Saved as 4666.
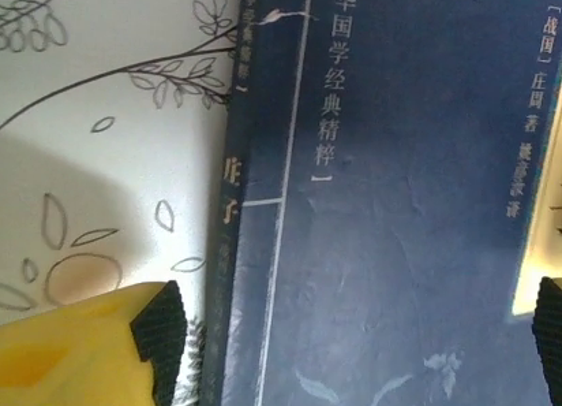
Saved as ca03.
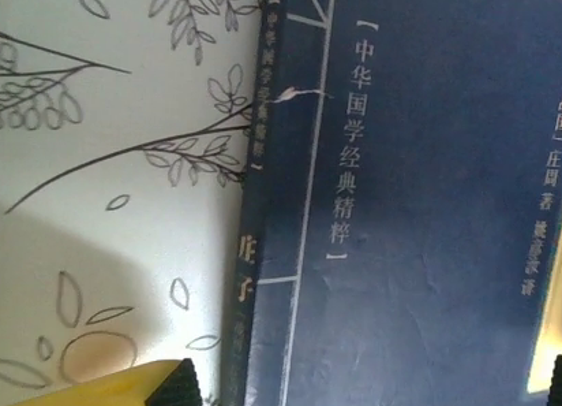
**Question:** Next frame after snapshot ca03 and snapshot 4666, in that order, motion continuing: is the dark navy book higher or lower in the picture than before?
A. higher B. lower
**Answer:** A.

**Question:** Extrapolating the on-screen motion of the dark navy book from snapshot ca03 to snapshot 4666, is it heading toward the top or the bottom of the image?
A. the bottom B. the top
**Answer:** B.

